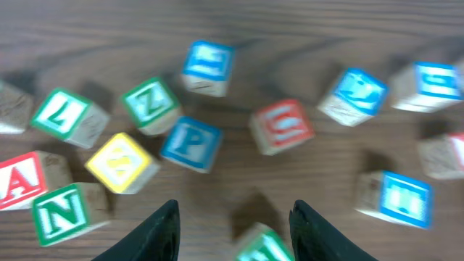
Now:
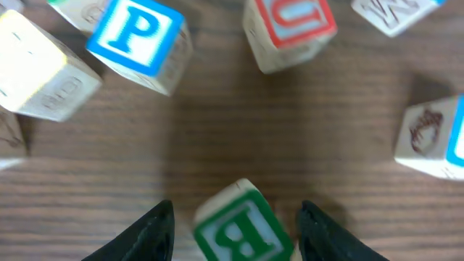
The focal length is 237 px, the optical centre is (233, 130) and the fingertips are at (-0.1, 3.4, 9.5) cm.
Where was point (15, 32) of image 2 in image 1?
[119, 147]
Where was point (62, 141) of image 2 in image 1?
[134, 208]
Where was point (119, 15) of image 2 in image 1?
[180, 133]
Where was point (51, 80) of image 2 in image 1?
[140, 173]
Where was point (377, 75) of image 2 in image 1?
[342, 153]
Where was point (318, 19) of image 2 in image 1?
[302, 128]
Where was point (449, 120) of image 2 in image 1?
[379, 186]
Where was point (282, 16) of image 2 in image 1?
[277, 127]
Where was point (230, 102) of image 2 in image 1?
[245, 176]
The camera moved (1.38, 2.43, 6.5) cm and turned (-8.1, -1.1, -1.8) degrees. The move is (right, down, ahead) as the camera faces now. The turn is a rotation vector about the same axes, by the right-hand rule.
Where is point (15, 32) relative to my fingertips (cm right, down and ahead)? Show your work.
Match in image 1: (119, 147)
Lens distortion: small
Without the rotation = (119, 147) rotated by (8.1, 1.1, 1.8) degrees = (125, 110)
Parallax in x = 125 - 15 = 110 px
Pixels from centre = 125 - 233 = -108 px
Depth = (focal length * move right - pixels from centre * move ahead) / parallax = (237 * 1.38 - (-108) * 6.5) / 110 = (327.06 - (-702)) / 110 = 1029.06 / 110 = 9.4 cm
Right of the camera ≈ -8.7 cm
Down from the camera ≈ -4.0 cm
Offset = (right, down, depth) - fingertips = (-8.7, -4.0, 9.4) - (-0.1, 3.4, 9.5) = (-8.6, -7.4, -0.1) cm
Between the fingers? no
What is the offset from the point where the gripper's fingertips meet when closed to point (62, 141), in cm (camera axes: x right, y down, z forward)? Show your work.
Match in image 1: (134, 208)
Lens distortion: small
Without the rotation = (134, 208) rotated by (8.1, 1.1, 1.8) degrees = (141, 169)
Parallax in x = 141 - 62 = 79 px
Pixels from centre = 141 - 233 = -92 px
Depth = (focal length * move right - pixels from centre * move ahead) / parallax = (237 * 1.38 - (-92) * 6.5) / 79 = (327.06 - (-598)) / 79 = 925.06 / 79 = 11.7 cm
Right of the camera ≈ -8.6 cm
Down from the camera ≈ 0.5 cm
Offset = (right, down, depth) - fingertips = (-8.6, 0.5, 11.7) - (-0.1, 3.4, 9.5) = (-8.5, -2.9, 2.2) cm
Between the fingers? no
